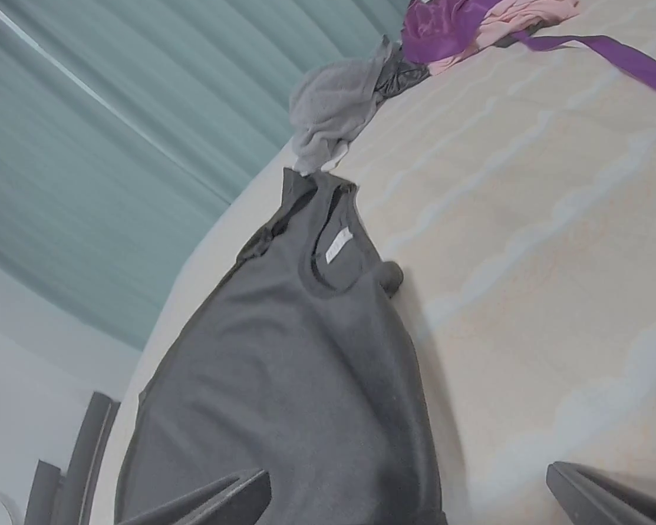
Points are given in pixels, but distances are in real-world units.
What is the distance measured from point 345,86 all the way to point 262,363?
46.4 centimetres

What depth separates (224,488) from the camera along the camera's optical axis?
7.1cm

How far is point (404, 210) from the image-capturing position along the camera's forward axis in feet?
0.735

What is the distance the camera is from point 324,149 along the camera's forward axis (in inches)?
17.61

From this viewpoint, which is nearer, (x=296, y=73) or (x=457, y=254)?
(x=457, y=254)

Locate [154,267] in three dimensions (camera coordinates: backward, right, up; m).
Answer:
(-2.053, -1.204, -0.001)

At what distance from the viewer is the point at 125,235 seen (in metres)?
1.907

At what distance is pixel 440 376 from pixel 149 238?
2192mm

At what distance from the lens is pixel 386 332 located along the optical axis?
0.130 metres

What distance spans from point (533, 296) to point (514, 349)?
0.080 feet

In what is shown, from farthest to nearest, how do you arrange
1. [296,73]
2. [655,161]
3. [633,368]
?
[296,73] → [655,161] → [633,368]

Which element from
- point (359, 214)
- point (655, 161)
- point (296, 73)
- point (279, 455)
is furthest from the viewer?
point (296, 73)

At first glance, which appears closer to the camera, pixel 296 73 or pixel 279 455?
pixel 279 455

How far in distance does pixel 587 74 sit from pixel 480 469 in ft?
0.902

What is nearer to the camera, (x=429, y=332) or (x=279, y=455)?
(x=429, y=332)

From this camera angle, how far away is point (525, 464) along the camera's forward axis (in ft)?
0.225

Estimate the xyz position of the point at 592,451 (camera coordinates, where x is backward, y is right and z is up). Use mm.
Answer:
(-55, 75, -53)

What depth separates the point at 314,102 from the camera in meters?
0.483

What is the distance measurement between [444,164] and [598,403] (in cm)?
20.2

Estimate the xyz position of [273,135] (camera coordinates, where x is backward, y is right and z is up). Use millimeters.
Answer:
(-1632, -301, 672)

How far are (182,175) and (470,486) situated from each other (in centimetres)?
195.7

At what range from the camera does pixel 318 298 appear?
0.218 metres

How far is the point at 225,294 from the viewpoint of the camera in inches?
18.22
